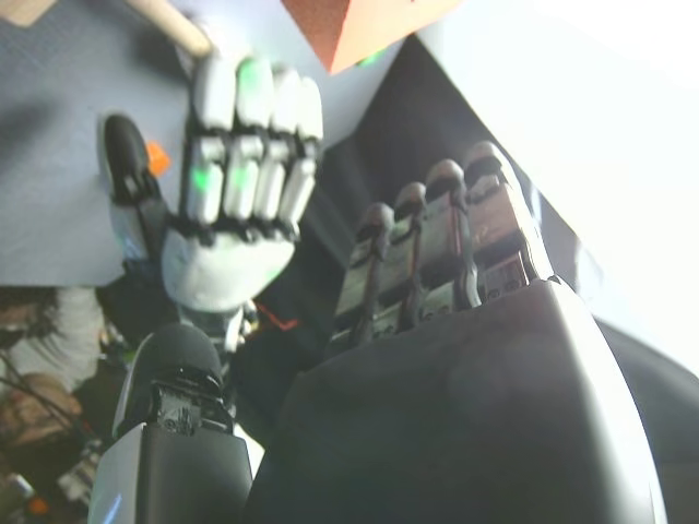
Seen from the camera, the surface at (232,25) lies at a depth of 28.0 cm.
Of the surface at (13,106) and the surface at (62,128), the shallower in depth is the surface at (13,106).
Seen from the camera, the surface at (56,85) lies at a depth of 22.3 cm.
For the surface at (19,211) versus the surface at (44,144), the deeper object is the surface at (19,211).
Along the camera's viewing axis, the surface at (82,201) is 37.4 cm out.
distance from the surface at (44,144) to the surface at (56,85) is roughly 6.4 cm
